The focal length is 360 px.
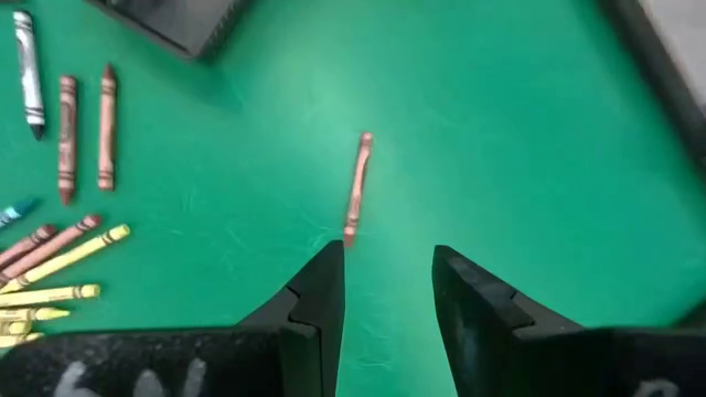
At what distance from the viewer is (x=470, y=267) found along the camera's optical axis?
0.086 m

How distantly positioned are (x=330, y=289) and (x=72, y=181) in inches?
10.93

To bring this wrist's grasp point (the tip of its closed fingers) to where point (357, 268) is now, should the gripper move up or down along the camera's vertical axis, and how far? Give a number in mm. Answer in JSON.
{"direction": "down", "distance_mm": 34}

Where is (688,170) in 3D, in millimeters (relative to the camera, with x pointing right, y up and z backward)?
(280, 25, -299)

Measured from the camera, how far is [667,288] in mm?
289

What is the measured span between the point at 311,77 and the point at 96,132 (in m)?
0.169

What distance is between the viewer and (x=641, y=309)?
0.938 feet

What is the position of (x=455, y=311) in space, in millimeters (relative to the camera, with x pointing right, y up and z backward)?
(23, -26, -84)

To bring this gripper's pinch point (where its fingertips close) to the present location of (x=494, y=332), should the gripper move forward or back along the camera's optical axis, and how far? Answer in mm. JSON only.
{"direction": "back", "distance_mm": 43}

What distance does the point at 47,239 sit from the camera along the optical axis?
255 mm

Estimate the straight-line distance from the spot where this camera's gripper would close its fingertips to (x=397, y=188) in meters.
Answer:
0.177

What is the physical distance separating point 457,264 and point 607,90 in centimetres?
30.3

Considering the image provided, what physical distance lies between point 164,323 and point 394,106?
0.784 feet

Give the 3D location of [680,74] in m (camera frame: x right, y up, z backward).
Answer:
(0.267, 0.103, -0.293)

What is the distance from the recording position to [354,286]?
272mm

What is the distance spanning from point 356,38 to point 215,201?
17.1 cm

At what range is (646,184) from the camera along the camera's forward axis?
0.296m

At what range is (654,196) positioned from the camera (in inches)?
11.63

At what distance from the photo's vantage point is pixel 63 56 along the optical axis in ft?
0.895

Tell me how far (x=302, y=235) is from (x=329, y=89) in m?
0.116

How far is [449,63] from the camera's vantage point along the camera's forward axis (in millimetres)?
295

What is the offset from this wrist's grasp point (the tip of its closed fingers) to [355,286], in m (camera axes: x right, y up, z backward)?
(-0.011, -0.047, -0.163)
